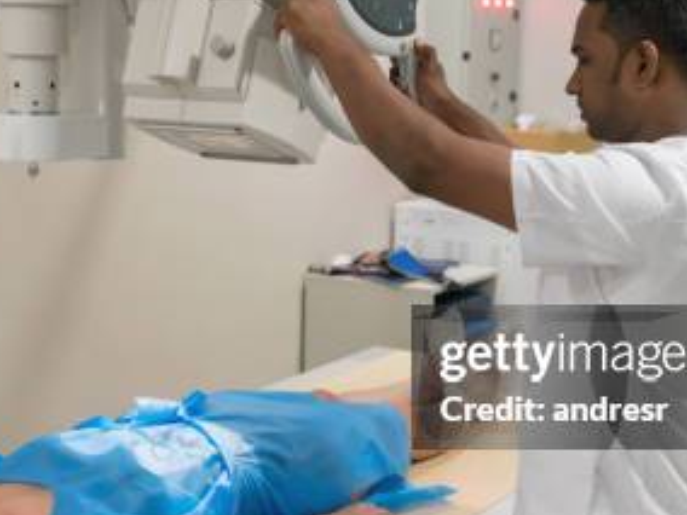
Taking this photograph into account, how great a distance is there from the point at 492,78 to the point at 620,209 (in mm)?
3165

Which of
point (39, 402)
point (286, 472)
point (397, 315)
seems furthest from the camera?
point (397, 315)

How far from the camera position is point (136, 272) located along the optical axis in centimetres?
324

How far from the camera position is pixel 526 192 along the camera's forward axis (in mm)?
1372

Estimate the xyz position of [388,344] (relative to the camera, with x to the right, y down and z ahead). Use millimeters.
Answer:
(135, 265, 3924)

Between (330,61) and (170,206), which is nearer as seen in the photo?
(330,61)

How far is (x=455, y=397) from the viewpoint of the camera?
271cm

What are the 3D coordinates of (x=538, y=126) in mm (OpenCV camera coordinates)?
(678, -457, 4484)

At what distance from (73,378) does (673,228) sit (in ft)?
6.43

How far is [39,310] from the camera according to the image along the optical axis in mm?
2927

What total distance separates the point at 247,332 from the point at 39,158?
2169mm

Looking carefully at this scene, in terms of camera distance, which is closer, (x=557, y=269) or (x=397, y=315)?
(x=557, y=269)

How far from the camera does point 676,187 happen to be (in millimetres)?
1397

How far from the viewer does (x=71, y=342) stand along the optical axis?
304 cm

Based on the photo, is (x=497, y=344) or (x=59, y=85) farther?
(x=497, y=344)

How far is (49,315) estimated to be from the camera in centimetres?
296

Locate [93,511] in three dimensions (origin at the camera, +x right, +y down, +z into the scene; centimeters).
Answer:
(-33, 33, 167)

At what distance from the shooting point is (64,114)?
1.64 m

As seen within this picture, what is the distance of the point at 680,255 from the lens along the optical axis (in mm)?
1431

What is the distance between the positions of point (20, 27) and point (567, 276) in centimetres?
75

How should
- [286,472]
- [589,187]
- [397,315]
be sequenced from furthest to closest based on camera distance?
[397,315] → [286,472] → [589,187]

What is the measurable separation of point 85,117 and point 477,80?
114 inches

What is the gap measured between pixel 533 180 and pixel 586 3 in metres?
0.32
